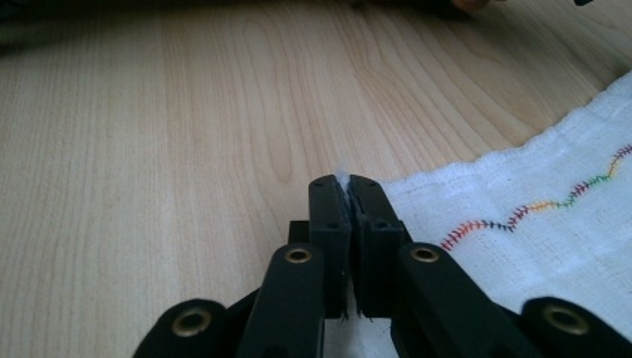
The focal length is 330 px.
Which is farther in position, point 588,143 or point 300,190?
point 588,143

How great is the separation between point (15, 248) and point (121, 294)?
0.041 metres

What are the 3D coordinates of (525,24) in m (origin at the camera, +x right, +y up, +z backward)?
(0.131, 0.096, -0.200)

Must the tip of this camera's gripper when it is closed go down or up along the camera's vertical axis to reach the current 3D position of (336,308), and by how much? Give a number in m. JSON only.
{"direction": "down", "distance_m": 0.024}

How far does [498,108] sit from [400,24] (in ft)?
0.243

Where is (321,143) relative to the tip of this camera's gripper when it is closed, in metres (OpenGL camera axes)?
(-0.006, 0.022, -0.028)

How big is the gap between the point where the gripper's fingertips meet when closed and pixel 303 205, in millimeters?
19

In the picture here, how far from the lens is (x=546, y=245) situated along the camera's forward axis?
12.6 centimetres

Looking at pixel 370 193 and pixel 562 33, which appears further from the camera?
pixel 562 33

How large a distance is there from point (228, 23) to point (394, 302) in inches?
6.49

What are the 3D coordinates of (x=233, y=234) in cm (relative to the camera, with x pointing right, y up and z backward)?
(-3.0, -2.0, -11.7)

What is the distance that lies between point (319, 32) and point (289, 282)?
15.5cm

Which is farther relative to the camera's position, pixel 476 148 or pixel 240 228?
pixel 476 148

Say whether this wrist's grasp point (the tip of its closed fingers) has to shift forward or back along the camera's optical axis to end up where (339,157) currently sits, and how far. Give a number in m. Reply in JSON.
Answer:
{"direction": "forward", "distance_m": 0.026}

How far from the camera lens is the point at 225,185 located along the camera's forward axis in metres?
0.127

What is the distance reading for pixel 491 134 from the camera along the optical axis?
15.2 cm

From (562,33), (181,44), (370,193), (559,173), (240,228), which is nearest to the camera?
(370,193)

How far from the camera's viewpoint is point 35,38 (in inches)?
6.21

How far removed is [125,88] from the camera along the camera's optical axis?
0.482 feet

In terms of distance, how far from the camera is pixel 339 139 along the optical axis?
0.469 ft

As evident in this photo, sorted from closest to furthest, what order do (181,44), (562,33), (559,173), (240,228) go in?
(240,228) < (559,173) < (181,44) < (562,33)

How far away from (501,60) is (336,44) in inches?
3.69

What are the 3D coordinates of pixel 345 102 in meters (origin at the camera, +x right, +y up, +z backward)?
(0.014, 0.036, -0.154)

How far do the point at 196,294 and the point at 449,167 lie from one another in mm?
112

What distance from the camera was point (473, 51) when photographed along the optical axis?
0.182 metres

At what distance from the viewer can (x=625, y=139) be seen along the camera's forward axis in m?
0.158

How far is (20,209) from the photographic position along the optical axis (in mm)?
115
